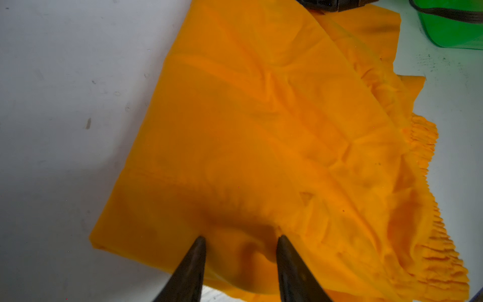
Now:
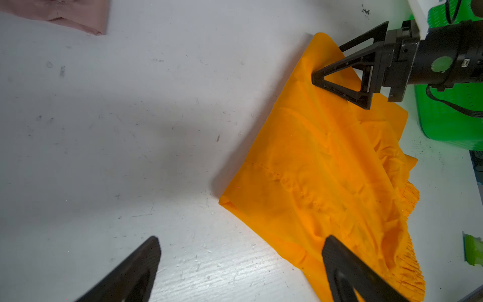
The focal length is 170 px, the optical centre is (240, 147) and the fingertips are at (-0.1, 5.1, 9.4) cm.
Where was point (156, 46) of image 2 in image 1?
out of view
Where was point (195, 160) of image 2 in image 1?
[54, 166]
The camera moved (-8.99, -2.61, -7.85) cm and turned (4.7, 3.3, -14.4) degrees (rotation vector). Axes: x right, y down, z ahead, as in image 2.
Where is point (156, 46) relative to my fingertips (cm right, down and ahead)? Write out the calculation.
Match in image 1: out of view, so can't triangulate
Estimated depth ≈ 19.6 cm
Right of the camera ≈ -9.7 cm
Down from the camera ≈ -10.9 cm
From the fingertips = (right, down, depth) - fingertips = (-9.7, -10.9, 19.6) - (-0.1, 5.1, 9.4) = (-9.6, -16.0, 10.2) cm
Between the fingers? no
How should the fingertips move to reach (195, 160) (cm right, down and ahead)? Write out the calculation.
Match in image 1: (54, 166)
Lens distortion: small
Corrected for the turn = (54, 166) rotated by (-4.7, -3.3, 14.4) degrees = (30, 130)
Shift in x = 30 - 195 = -165 px
Pixels from centre = 30 - 240 = -210 px
Depth = (focal length · move right - pixels from centre · move ahead) / shift = (170 · (-8.99) - (-210) · (-7.85)) / (-165) = (-1528.3 - 1648.5) / (-165) = -3176.8 / (-165) = 19.3 cm
Right of the camera = (x - centre x) · depth / focal length = (195 - 240) · 19.3 / 170 = -5.1 cm
Down from the camera = (y - centre y) · depth / focal length = (160 - 147) · 19.3 / 170 = 1.5 cm
From the fingertips = (right, down, depth) - fingertips = (-5.1, 1.5, 19.3) - (-0.1, 5.1, 9.4) = (-5.0, -3.6, 9.9) cm
Between the fingers? no
